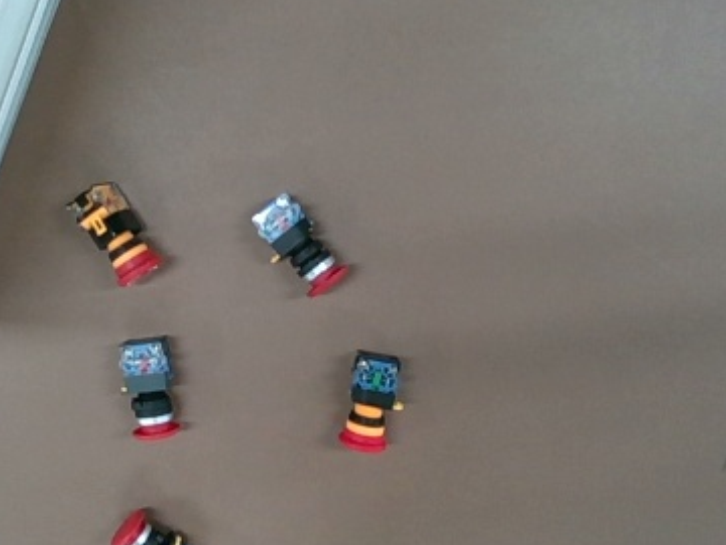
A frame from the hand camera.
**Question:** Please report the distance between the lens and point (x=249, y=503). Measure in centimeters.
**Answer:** 63.7cm

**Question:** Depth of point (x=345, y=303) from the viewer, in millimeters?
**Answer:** 621mm

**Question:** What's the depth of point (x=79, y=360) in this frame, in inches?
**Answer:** 24.0in

